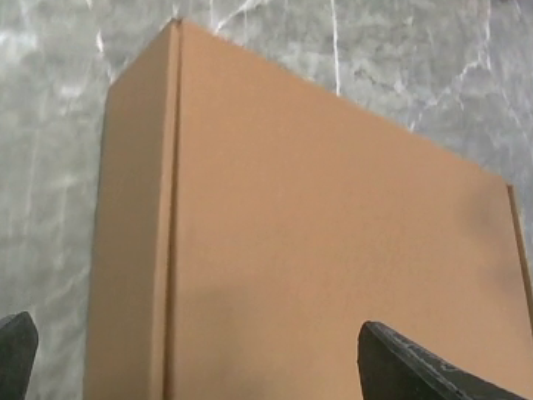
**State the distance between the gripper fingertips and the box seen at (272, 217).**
The fingertips are 9.6 cm from the box seen at (272, 217).

